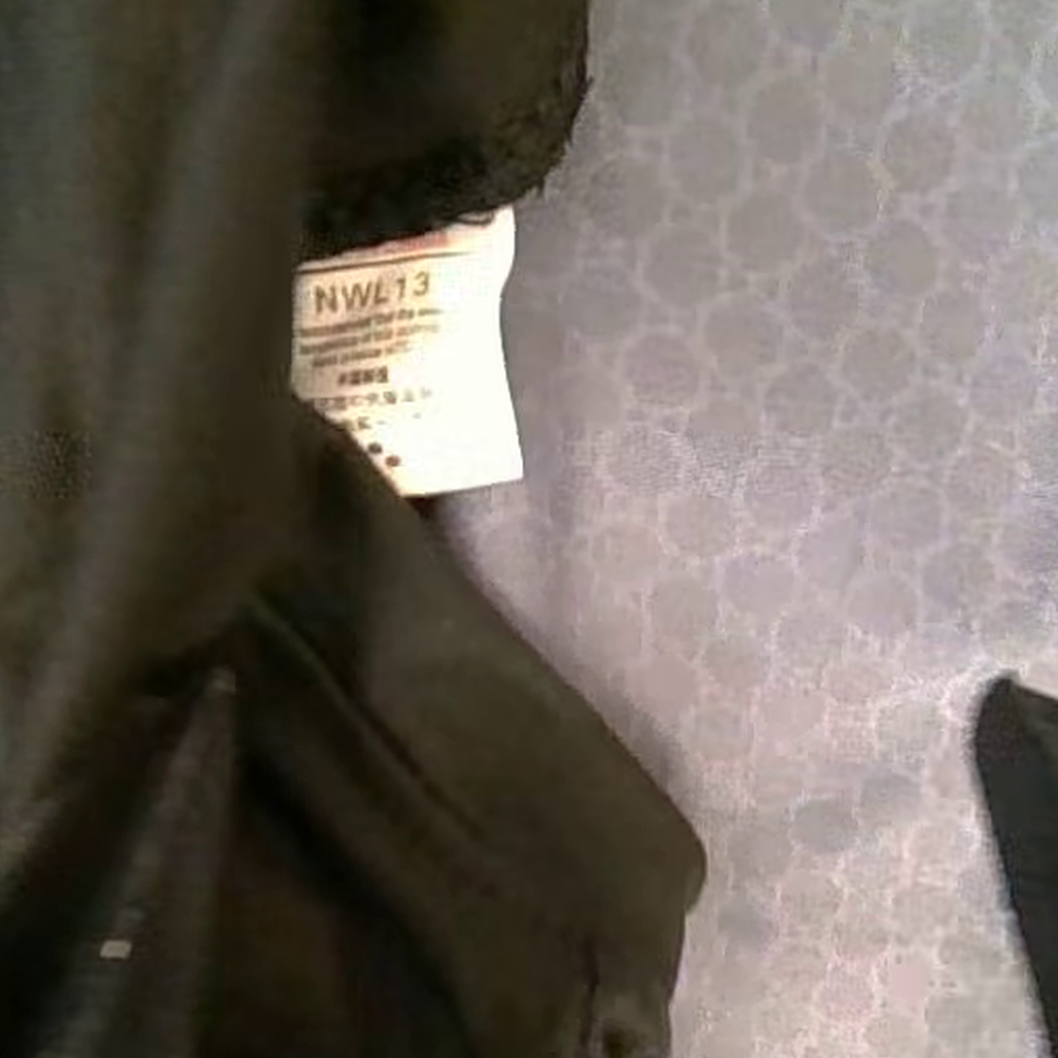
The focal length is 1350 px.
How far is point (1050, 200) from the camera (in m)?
0.130
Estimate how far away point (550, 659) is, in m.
0.142
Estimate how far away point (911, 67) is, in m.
0.126
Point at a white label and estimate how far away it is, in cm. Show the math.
Location: (411, 350)
Opposite edges: (401, 239), (410, 495)
Size in the image = sqrt((410 - 401)^2 + (495 - 239)^2) = 256 px
Actual size ≈ 2.5 cm
Depth = focal length * actual size / size in the image = 1350 * 2.5 / 256 = 13.2 cm
